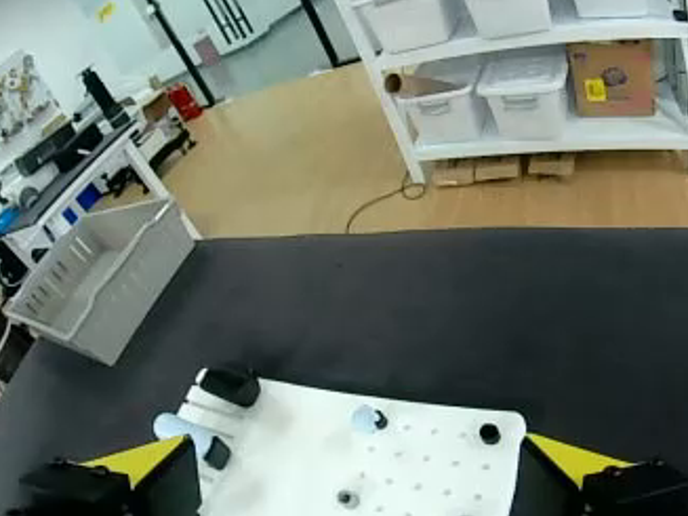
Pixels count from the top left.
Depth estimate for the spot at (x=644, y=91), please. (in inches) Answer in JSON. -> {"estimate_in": 48.7}
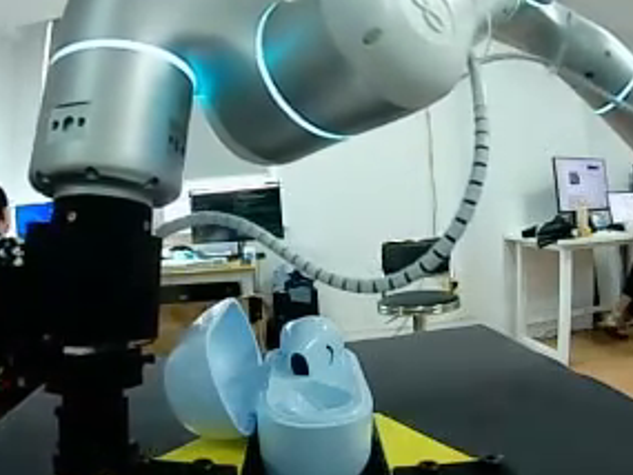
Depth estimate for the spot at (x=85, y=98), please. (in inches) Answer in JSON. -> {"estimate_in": 8.6}
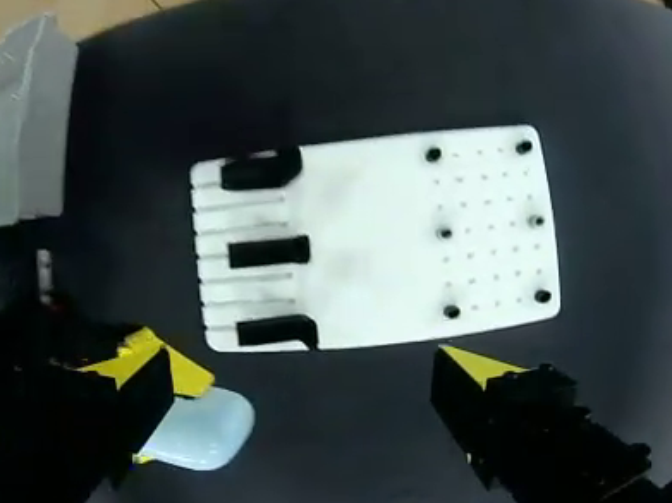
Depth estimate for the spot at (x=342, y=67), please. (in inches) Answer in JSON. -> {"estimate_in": 11.2}
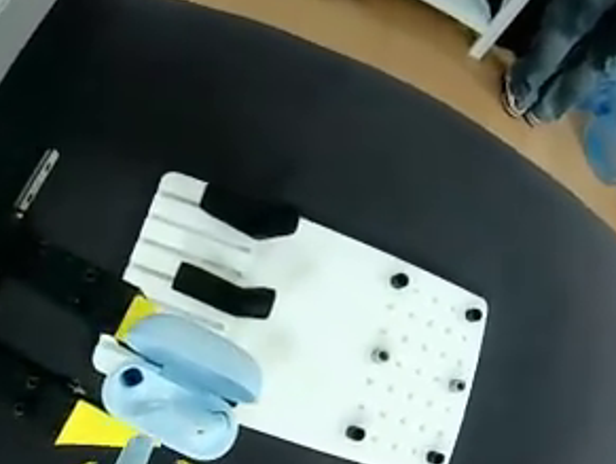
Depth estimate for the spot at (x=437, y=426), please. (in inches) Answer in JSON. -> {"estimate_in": 13.2}
